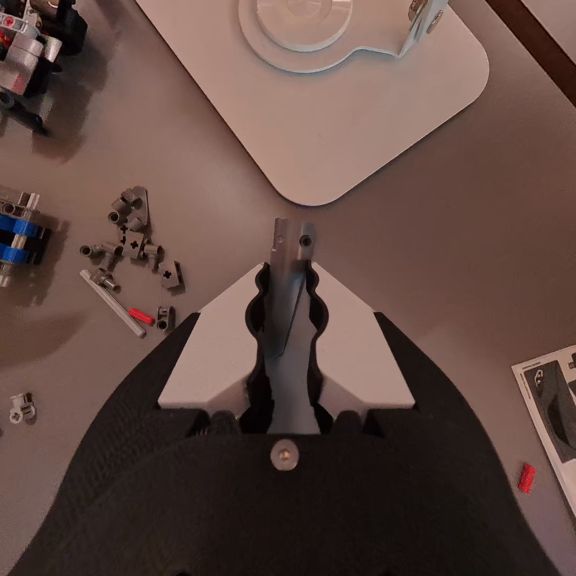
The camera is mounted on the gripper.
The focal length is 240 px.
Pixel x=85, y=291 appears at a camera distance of 155 mm.
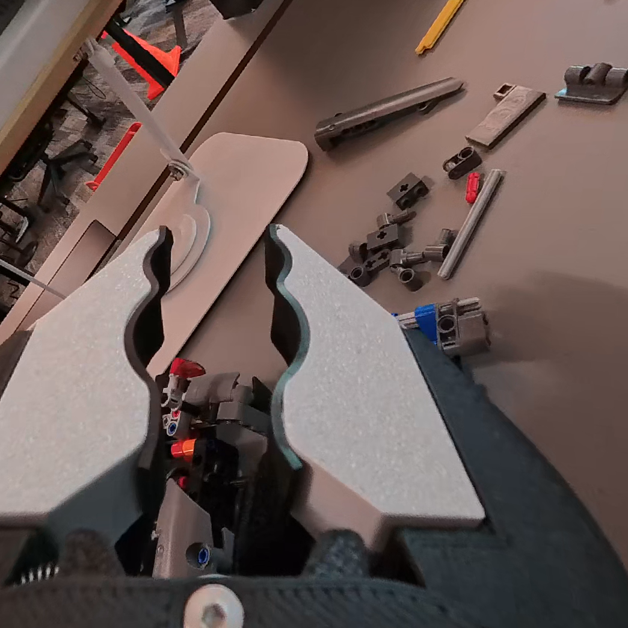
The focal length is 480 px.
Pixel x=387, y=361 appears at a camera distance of 91 mm.
